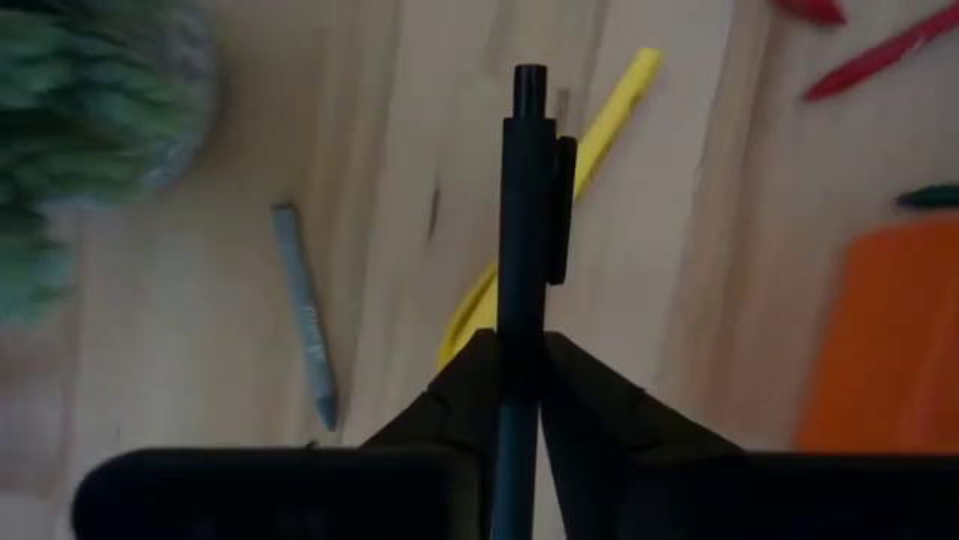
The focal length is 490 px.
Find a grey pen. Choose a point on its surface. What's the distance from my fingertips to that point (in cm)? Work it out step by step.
Where the fingertips would meet: at (527, 359), depth: about 11.0 cm
Grey pen: at (285, 212), depth: about 18.0 cm
Ahead = object depth - fingertip depth = 18.0 - 11.0 = 7.0 cm
Right of the fingertips: about -8.3 cm
Down from the fingertips: about -4.2 cm
Straight-line distance = sqrt(ahead^2 + right^2 + down^2) = sqrt(7.0^2 + (-8.3)^2 + (-4.2)^2) = 11.6 cm
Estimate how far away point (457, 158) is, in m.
0.176
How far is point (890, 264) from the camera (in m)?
0.159
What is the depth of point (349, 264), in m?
0.183
